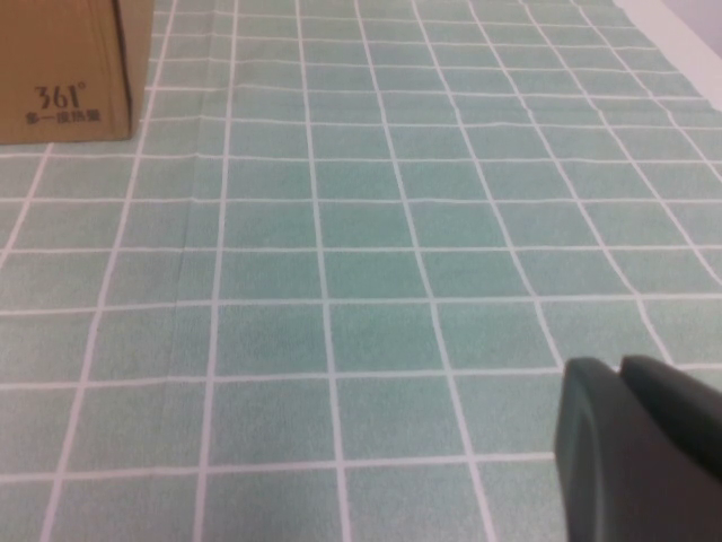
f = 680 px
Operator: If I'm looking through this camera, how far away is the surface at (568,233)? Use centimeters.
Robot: Approx. 36.1 cm
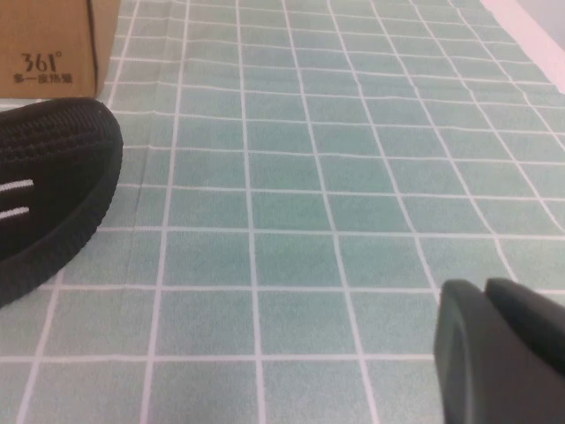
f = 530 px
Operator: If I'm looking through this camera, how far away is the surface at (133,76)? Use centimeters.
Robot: Approx. 41.9 cm
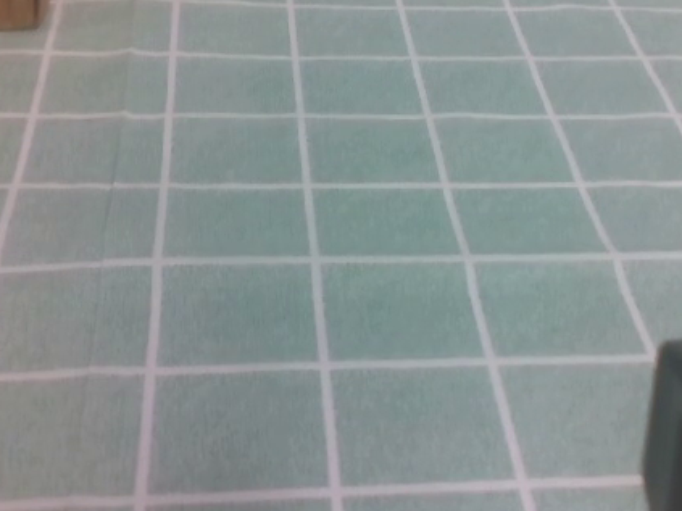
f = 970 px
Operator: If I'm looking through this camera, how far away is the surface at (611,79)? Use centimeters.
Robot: Approx. 39.4 cm
